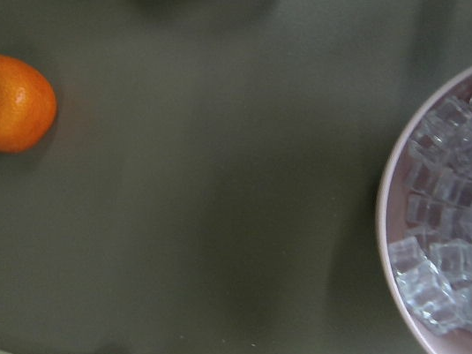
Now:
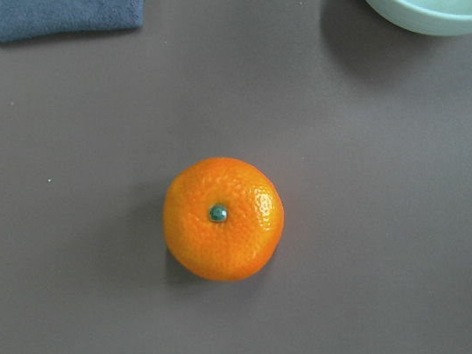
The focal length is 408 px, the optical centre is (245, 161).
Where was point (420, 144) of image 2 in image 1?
[177, 71]
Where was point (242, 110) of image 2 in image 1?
[47, 24]
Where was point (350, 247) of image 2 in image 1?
[108, 143]
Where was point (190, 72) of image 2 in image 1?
out of view
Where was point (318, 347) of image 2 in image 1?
[70, 212]
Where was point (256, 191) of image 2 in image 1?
[11, 81]
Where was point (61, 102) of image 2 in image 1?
out of view
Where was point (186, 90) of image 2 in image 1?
[7, 1]
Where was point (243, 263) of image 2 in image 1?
out of view
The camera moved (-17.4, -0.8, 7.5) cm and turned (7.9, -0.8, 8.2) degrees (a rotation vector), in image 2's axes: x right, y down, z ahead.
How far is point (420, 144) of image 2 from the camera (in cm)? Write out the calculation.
Match in image 1: (177, 71)
Lens distortion: small
Without the rotation = (177, 71) rotated by (-7.9, 0.8, -8.2) degrees = (176, 138)
Disparity in x = 176 - 420 = -244 px
Pixels from centre = 176 - 245 = -69 px
Depth = (focal length * move right - pixels from centre * move ahead) / disparity = (408 * (-17.4) - (-69) * 7.5) / (-244) = (-7099.2 - (-517.5)) / (-244) = -6581.7 / (-244) = 27.0 cm
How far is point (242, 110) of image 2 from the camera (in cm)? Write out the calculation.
Match in image 1: (47, 24)
Lens distortion: small
Without the rotation = (47, 24) rotated by (-7.9, 0.8, -8.2) degrees = (47, 112)
Disparity in x = 47 - 242 = -195 px
Pixels from centre = 47 - 245 = -198 px
Depth = (focal length * move right - pixels from centre * move ahead) / disparity = (408 * (-17.4) - (-198) * 7.5) / (-195) = (-7099.2 - (-1485)) / (-195) = -5614.2 / (-195) = 28.8 cm
